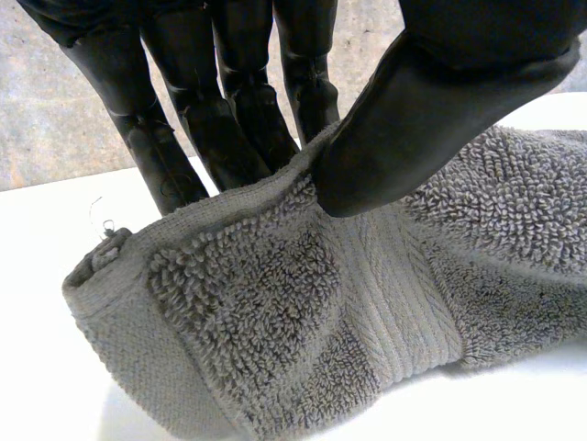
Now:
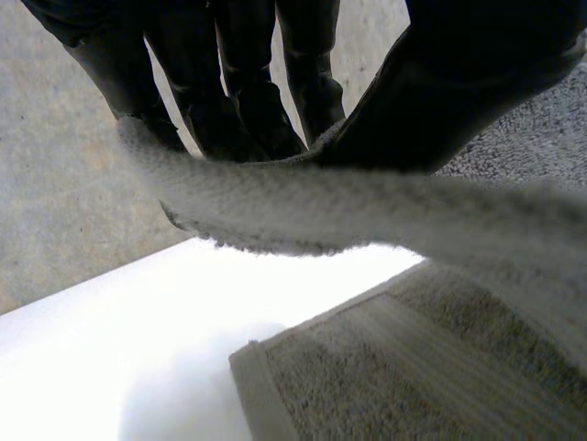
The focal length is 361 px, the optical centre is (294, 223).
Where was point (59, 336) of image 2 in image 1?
[48, 214]
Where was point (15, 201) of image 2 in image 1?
[31, 98]
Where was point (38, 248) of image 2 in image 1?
[47, 141]
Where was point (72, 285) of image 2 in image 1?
[72, 178]
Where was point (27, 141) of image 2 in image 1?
[45, 47]
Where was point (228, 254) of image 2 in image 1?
hidden
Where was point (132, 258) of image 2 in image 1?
[124, 166]
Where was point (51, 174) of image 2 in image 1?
[63, 80]
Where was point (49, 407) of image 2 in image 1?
[24, 256]
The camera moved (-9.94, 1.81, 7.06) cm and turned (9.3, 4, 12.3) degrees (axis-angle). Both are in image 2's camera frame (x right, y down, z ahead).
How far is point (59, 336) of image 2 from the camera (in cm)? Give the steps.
In image 1: (48, 214)
Lens distortion: small
With the camera's turn undone = (48, 214) rotated by (-9.3, -4, -12.3) degrees = (14, 333)
Shift in x = 14 - 59 = -45 px
Pixels from centre = 14 - 294 = -280 px
Depth = (focal length * move right - pixels from centre * move ahead) / shift = (361 * (-9.94) - (-280) * 7.06) / (-45) = (-3588.34 - (-1976.8)) / (-45) = -1611.54 / (-45) = 35.8 cm
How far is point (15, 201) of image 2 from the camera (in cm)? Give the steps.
In image 1: (31, 98)
Lens distortion: small
With the camera's turn undone = (31, 98) rotated by (-9.3, -4, -12.3) degrees = (-16, 217)
Shift in x = -16 - 15 = -31 px
Pixels from centre = -16 - 294 = -310 px
Depth = (focal length * move right - pixels from centre * move ahead) / shift = (361 * (-9.94) - (-310) * 7.06) / (-31) = (-3588.34 - (-2188.6)) / (-31) = -1399.74 / (-31) = 45.2 cm
